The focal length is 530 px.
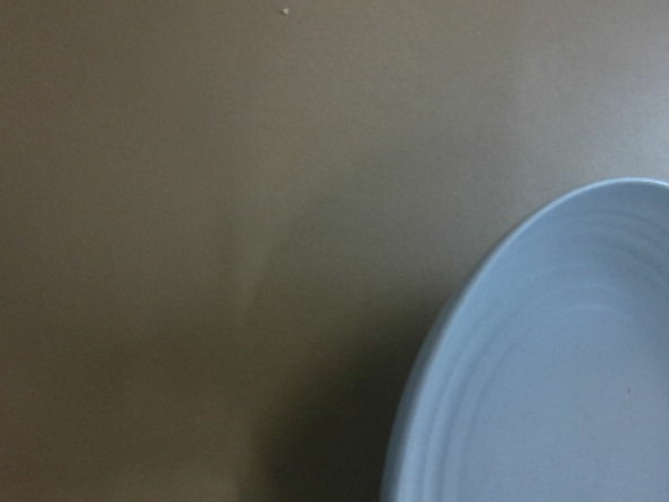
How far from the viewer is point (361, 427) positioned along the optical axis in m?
0.194

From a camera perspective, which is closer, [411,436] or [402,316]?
[411,436]

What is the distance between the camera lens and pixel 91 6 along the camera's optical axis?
178 millimetres

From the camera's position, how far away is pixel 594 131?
26.4 cm

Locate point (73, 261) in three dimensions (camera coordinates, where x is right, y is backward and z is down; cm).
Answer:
(-8.1, -16.6, 0.3)

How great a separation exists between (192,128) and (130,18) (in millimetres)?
42

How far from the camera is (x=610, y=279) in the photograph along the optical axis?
0.208 metres

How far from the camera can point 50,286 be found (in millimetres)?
163

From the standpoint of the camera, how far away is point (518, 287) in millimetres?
189

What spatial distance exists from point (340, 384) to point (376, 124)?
0.340 ft

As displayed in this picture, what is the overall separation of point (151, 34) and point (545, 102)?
179 mm

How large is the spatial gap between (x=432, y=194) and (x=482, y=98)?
0.056 m

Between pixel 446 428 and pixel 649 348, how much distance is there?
0.105 meters

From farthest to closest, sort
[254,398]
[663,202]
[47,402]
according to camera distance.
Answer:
[663,202] > [254,398] > [47,402]

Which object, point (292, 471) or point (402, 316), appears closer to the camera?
point (292, 471)

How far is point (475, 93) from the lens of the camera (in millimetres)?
237

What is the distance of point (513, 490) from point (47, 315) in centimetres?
17.1

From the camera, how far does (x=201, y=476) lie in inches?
6.78

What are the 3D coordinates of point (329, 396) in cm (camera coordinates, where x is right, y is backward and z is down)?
(-0.2, -19.1, 5.3)

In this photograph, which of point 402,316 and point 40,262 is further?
point 402,316

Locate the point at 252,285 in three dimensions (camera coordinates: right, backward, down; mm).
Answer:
(-29, -186, 12)

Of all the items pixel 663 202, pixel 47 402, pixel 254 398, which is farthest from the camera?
pixel 663 202

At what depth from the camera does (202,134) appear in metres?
0.187
